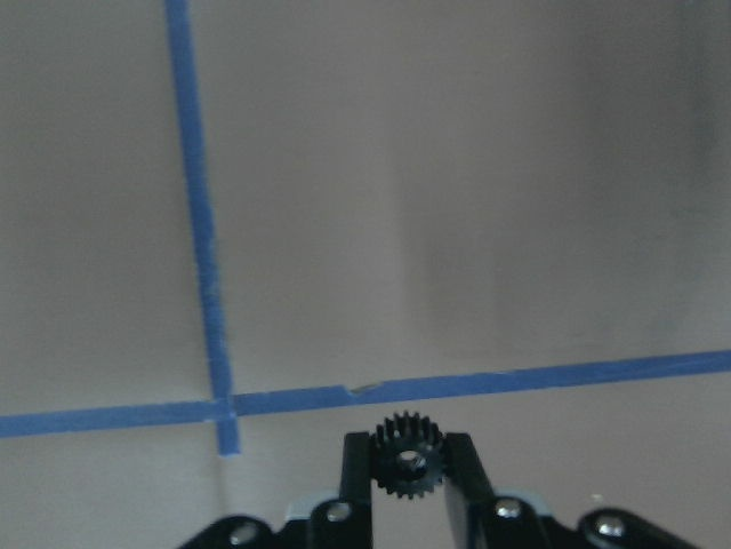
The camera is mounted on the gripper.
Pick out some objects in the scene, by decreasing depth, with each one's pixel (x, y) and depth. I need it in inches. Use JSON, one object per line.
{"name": "blue tape", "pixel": [190, 412], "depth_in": 8.7}
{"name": "blue tape", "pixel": [708, 363], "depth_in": 8.7}
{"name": "blue tape", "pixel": [179, 33], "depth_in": 8.2}

